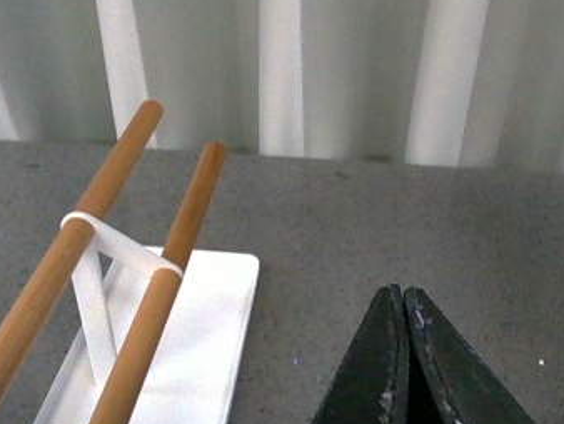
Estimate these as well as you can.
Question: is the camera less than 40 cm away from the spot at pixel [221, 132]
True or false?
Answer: false

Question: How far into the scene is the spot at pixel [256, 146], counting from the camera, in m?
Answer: about 0.689 m

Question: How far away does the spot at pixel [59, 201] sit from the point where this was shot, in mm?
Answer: about 594 mm

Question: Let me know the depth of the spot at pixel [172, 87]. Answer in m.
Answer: about 0.625 m

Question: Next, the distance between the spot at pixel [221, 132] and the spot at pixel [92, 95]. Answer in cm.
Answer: about 13.4 cm

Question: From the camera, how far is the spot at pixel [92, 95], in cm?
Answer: about 68.2 cm

